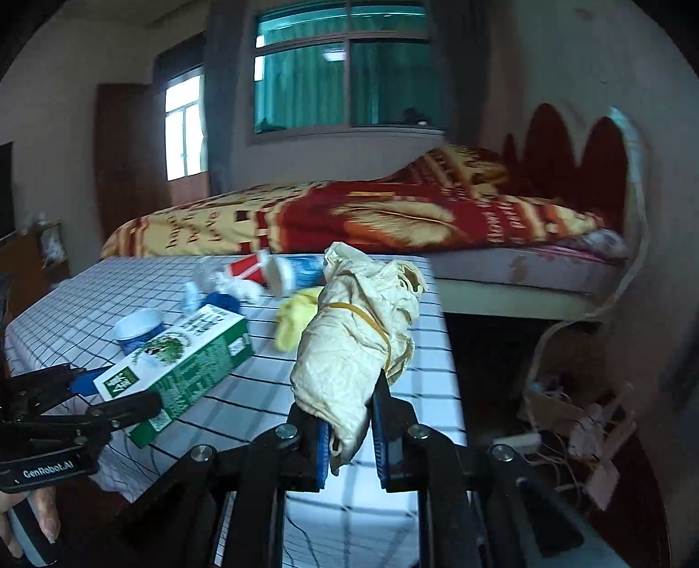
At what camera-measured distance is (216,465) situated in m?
0.059

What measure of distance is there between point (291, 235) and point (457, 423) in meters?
0.587

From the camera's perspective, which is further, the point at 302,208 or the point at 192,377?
the point at 302,208

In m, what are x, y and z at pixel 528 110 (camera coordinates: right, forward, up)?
(1.075, 1.185, 1.082)

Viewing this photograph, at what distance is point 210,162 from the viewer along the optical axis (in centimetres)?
194.9

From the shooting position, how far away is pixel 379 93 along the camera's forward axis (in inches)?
71.75

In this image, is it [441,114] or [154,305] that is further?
[441,114]

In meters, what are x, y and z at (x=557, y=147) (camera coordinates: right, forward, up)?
(0.966, 0.916, 0.666)

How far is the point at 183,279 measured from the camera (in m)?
0.557

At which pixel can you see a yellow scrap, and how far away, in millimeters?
(294, 320), 298 millimeters

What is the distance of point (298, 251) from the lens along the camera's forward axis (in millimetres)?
678

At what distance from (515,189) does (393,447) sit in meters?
1.469

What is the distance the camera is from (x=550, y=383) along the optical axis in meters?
0.707

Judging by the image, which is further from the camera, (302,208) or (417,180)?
(417,180)

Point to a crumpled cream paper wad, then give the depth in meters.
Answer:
[355,337], 0.113 meters

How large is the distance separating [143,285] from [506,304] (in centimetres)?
94.3

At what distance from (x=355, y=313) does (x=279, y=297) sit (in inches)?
13.16

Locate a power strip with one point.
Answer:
(518, 443)

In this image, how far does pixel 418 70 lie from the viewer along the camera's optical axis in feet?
5.557

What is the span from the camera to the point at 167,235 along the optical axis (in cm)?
76.1
